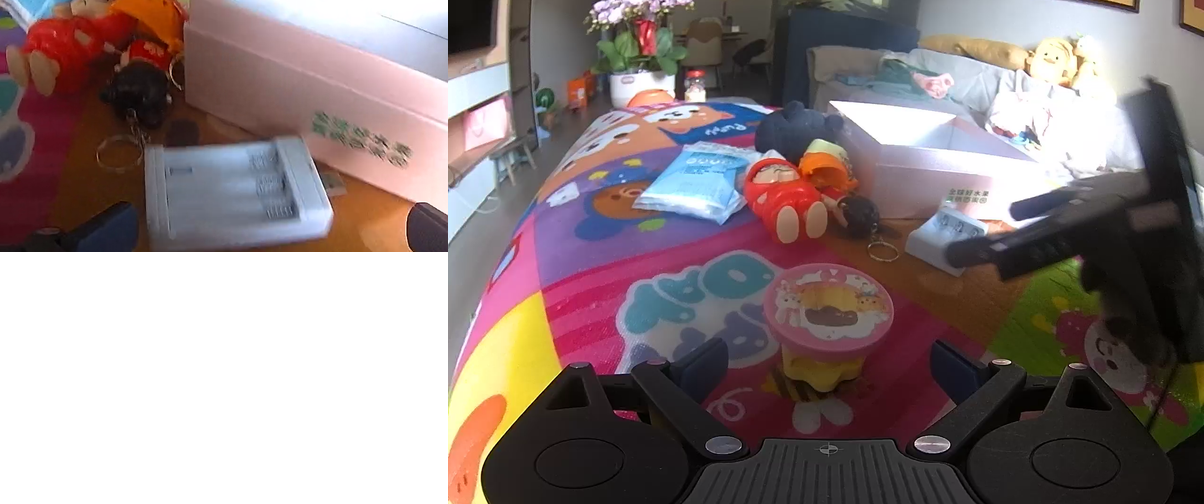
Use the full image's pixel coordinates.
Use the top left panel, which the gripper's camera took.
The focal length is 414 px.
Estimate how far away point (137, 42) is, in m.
0.222
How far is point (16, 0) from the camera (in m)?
0.257
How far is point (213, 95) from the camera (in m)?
0.215
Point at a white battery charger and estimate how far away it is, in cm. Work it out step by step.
Location: (236, 196)
Edges: (145, 201), (325, 190)
Span in pixels = sqrt((325 - 145)**2 + (201 - 190)**2) = 180 px
Physical span ~ 7.5 cm
Depth = focal length * physical span / span in pixels = 414 * 7.5 / 180 = 17.2 cm
